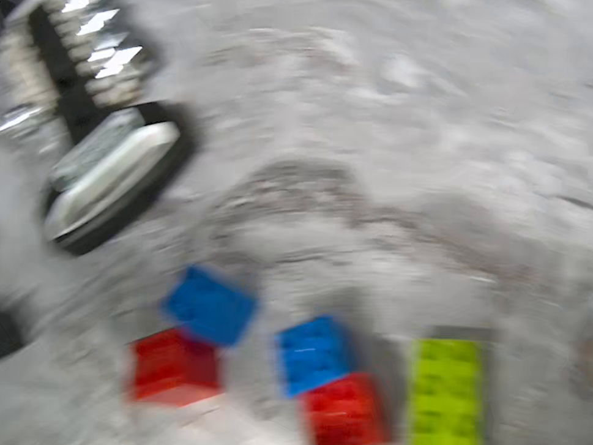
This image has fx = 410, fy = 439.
What's the depth to pixel x=428, y=98?

28.5 cm.

Out of pixel x=296, y=11 and pixel x=206, y=320, which is closer in?

Pixel x=206, y=320.

Find the depth of pixel x=81, y=329.

32.7 cm.

Can you see whether pixel x=576, y=416 or pixel x=548, y=203 is farther from the camera?

Pixel x=548, y=203.

Could you work out the distance between pixel x=206, y=320 and pixel x=428, y=98?

19.7 cm.

